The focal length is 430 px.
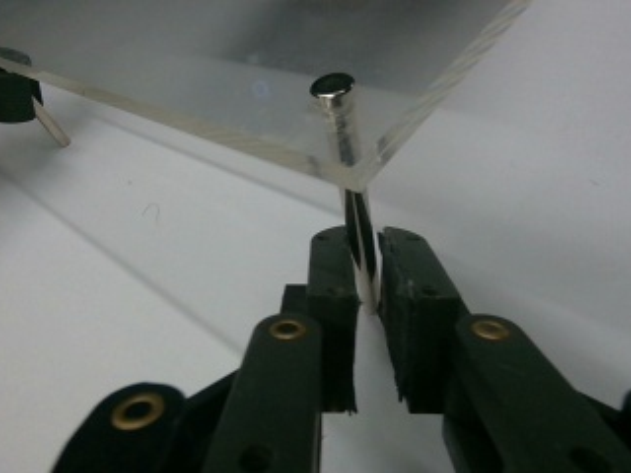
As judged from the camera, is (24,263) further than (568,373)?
Yes

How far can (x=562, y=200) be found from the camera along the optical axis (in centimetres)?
12.3

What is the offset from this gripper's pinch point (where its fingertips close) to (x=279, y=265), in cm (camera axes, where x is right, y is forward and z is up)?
(-2.5, 3.3, -0.3)

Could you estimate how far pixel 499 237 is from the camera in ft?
0.403

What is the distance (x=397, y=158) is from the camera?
15.3 cm

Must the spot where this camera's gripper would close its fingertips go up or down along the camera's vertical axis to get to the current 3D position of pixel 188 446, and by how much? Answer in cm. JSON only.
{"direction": "down", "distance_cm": 2.1}

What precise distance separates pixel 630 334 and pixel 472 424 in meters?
0.062

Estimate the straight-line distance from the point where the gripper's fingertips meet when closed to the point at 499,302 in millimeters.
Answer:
39

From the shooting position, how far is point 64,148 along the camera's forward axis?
241 mm

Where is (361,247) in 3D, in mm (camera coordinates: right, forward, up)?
(9, 86, -2)

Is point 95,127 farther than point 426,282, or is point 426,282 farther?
point 95,127

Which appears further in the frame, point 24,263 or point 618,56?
point 24,263

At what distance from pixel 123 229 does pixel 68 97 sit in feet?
0.472

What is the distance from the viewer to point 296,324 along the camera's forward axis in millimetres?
71

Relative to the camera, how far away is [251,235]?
6.20 inches

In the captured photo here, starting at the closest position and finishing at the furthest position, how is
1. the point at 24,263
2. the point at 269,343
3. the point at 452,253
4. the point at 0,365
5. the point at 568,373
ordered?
the point at 269,343, the point at 568,373, the point at 452,253, the point at 0,365, the point at 24,263

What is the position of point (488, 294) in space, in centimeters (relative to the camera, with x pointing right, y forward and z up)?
(4.7, 11.5, -1.6)

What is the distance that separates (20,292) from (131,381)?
0.082 m

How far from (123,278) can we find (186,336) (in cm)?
4.4

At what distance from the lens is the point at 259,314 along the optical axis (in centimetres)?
13.7

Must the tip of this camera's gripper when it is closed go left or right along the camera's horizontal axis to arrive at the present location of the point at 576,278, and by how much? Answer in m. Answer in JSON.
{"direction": "right", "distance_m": 0.056}

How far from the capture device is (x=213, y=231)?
0.165 meters

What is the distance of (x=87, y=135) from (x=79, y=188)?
43mm

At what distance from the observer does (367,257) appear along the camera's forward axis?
0.089 meters

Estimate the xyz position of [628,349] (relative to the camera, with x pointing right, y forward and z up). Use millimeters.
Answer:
(73, 97, -26)

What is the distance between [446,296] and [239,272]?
93 mm

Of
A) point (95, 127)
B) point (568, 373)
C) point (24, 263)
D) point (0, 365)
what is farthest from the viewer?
point (95, 127)
